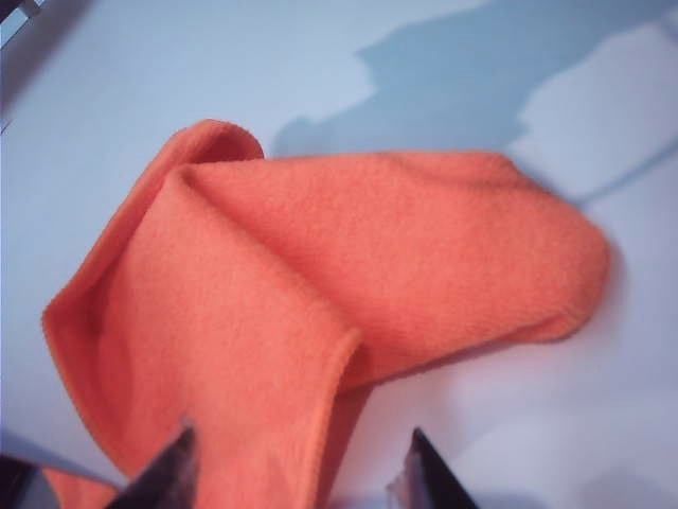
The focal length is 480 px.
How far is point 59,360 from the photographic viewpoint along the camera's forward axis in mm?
191

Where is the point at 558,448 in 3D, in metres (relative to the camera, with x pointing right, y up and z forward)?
(0.063, -0.058, 0.145)

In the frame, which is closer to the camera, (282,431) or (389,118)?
(282,431)

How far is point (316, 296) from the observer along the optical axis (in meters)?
0.155

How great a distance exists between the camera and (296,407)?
0.147 metres

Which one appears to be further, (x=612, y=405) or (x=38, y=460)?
(x=38, y=460)

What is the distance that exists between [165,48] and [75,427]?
357 millimetres

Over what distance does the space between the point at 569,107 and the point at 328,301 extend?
0.158 metres

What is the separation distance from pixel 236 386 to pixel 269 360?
0.061 feet

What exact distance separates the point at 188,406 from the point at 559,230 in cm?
14.8

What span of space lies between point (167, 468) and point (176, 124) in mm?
312

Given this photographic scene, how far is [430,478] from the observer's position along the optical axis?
0.078 metres

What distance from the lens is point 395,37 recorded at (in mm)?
321

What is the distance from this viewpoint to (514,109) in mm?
240

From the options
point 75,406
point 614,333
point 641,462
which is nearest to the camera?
point 641,462

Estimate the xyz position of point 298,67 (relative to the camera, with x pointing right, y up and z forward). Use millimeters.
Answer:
(-35, 133, 341)

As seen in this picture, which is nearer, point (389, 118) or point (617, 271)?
point (617, 271)

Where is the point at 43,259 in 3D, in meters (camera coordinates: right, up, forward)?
(-0.188, -0.002, 0.299)

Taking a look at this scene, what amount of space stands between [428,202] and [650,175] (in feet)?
0.300

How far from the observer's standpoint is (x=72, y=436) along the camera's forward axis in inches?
8.18

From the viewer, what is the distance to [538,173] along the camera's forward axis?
0.691 feet

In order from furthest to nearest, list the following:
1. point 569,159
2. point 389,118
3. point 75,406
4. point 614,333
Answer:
point 389,118
point 569,159
point 75,406
point 614,333

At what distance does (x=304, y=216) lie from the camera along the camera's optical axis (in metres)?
0.190
